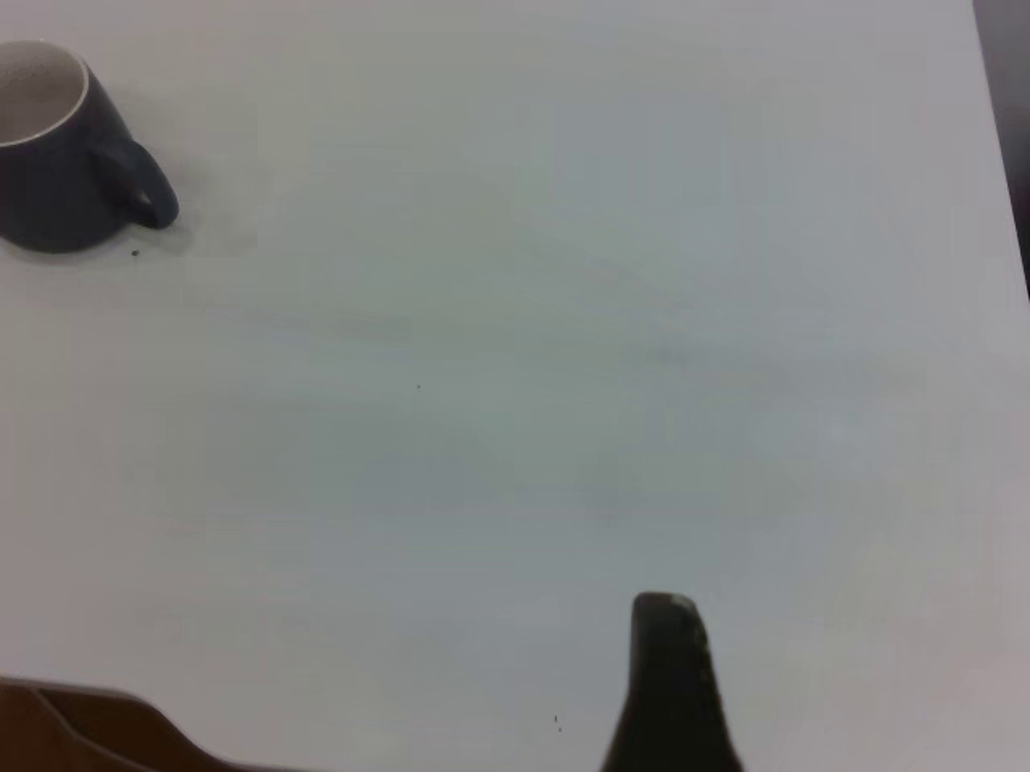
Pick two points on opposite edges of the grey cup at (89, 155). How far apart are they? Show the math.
Real span ≈ 10.1 cm
Endpoints: (89, 68), (89, 248)
Span in pixels = 248 - 68 = 180 px
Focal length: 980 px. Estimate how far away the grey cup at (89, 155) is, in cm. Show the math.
Depth = focal length × real span / span in pixels = 980 × 10.1 / 180 = 55.0 cm
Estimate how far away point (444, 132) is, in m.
0.615
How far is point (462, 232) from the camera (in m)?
0.578
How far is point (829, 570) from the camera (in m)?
0.482
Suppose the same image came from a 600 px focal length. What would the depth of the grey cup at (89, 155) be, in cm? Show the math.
Depth = focal length × real span / span in pixels = 600 × 10.1 / 180 = 33.7 cm
